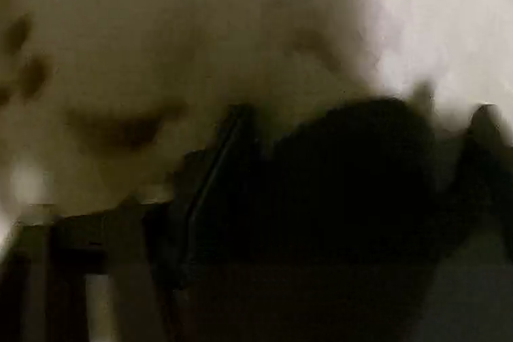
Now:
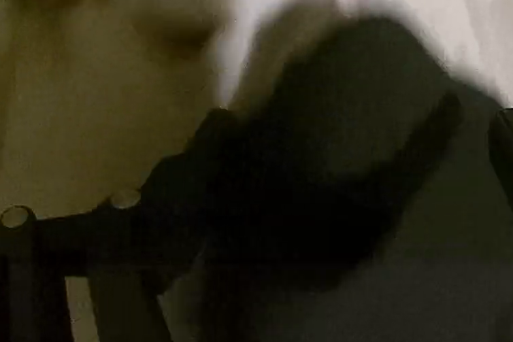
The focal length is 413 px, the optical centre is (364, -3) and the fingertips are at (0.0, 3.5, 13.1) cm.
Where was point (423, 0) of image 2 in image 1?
[465, 30]
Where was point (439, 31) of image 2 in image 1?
[492, 65]
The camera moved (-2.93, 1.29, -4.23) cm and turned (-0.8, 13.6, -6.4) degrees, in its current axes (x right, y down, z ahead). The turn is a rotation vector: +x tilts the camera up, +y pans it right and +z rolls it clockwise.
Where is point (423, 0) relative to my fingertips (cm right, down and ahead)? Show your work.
In image 1: (465, 30)
Lens distortion: small
Without the rotation = (465, 30) rotated by (0.8, -13.6, 6.4) degrees = (361, 29)
Parallax in x = 361 - 423 = -62 px
Pixels from centre = 361 - 364 = -3 px
Depth = (focal length · move right - pixels from centre · move ahead) / parallax = (413 · (-2.93) - (-3) · (-4.23)) / (-62) = (-1210.09 - 12.69) / (-62) = -1222.78 / (-62) = 19.7 cm
Right of the camera = (x - centre x) · depth / focal length = (423 - 364) · 19.7 / 413 = 2.8 cm
Down from the camera = (y - centre y) · depth / focal length = (0 - (-3)) · 19.7 / 413 = 0.1 cm
From the fingertips = (right, down, depth) - fingertips = (2.8, 0.1, 19.7) - (0.0, 3.5, 13.1) = (2.8, -3.4, 6.6) cm
Between the fingers? no
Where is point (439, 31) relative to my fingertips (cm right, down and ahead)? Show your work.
In image 1: (492, 65)
Lens distortion: small
Without the rotation = (492, 65) rotated by (0.8, -13.6, 6.4) degrees = (383, 64)
Parallax in x = 383 - 439 = -56 px
Pixels from centre = 383 - 364 = 19 px
Depth = (focal length · move right - pixels from centre · move ahead) / parallax = (413 · (-2.93) - 19 · (-4.23)) / (-56) = (-1210.09 - (-80.37)) / (-56) = -1129.72 / (-56) = 20.2 cm
Right of the camera = (x - centre x) · depth / focal length = (439 - 364) · 20.2 / 413 = 3.7 cm
Down from the camera = (y - centre y) · depth / focal length = (31 - (-3)) · 20.2 / 413 = 1.7 cm
From the fingertips = (right, down, depth) - fingertips = (3.7, 1.7, 20.2) - (0.0, 3.5, 13.1) = (3.7, -1.8, 7.1) cm
Between the fingers? no
